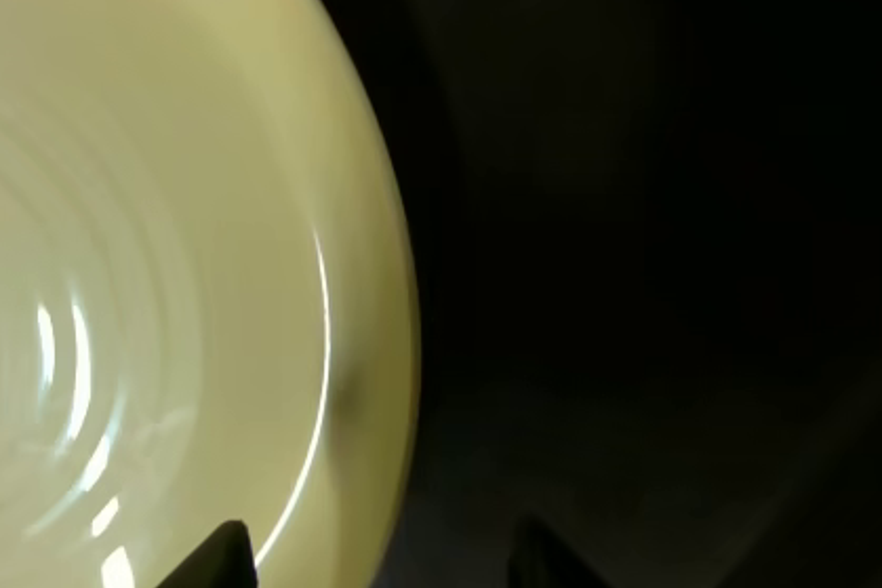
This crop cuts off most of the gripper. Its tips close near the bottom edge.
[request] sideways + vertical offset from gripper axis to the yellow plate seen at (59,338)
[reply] left: 5.4 centimeters, up: 2.0 centimeters
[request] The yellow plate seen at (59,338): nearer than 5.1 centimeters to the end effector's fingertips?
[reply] no
